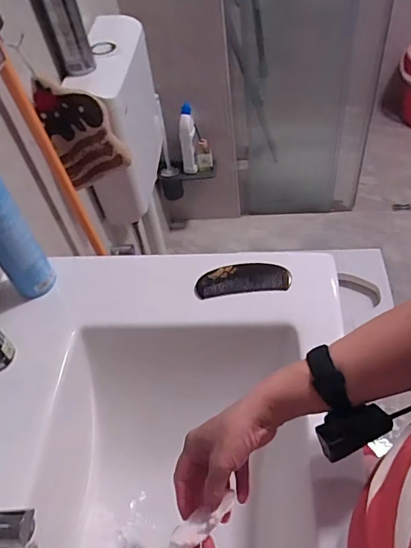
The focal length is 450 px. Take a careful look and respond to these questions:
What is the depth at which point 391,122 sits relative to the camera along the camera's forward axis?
194.2 cm

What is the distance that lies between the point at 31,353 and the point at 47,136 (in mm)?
383

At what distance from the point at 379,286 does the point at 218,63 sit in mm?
958

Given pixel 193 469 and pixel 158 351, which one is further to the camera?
pixel 158 351

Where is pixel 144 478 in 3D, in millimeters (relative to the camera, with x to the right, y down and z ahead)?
(-89, 306, 672)

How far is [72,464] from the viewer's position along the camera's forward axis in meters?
0.683

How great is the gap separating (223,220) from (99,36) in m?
0.938

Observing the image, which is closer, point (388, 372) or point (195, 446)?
point (388, 372)

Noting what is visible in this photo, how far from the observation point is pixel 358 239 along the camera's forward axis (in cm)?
176.4

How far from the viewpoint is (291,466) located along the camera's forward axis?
637mm

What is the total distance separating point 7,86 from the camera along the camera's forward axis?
0.717 meters

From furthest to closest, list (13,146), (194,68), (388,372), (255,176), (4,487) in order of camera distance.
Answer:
(255,176) > (194,68) > (13,146) > (4,487) > (388,372)

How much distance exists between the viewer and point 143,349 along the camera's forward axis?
0.664 m

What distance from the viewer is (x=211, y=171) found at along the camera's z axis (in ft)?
5.379

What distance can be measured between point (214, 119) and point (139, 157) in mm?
284

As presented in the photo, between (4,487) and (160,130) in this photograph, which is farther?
(160,130)

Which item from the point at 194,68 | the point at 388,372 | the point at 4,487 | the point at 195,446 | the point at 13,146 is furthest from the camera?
the point at 194,68

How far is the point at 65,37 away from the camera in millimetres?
887

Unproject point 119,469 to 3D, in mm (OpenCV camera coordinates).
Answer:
(-126, 292, 676)

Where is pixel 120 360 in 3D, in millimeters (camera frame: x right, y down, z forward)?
(-123, 128, 669)

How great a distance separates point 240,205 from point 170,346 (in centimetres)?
131.1

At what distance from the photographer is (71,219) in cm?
94.2

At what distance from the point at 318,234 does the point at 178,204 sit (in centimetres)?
58.2
